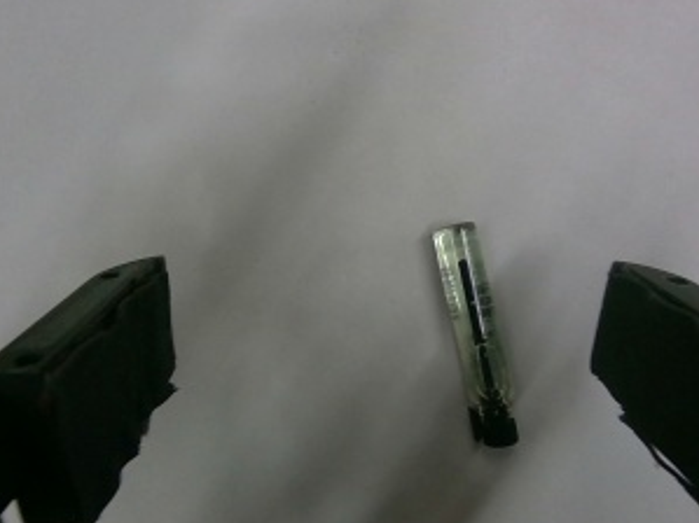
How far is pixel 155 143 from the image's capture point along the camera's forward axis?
13.5 cm

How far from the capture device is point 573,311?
124 mm

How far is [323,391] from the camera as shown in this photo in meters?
0.129

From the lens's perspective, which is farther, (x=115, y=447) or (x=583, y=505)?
(x=583, y=505)

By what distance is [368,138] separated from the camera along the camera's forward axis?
13.0cm

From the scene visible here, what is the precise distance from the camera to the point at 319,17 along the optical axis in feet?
0.432

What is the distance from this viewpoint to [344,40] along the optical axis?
13.1 cm

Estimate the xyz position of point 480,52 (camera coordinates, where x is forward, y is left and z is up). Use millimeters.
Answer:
(128, -33, 52)

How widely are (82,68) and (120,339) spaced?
0.096 meters

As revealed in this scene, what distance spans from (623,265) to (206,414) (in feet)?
0.338

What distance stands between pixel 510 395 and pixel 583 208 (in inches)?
1.91

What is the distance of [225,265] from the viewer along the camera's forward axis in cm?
13.2

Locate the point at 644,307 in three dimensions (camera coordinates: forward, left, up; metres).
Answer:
(0.083, -0.048, -0.007)

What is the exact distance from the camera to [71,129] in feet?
0.449

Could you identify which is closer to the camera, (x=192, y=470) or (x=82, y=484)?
(x=82, y=484)
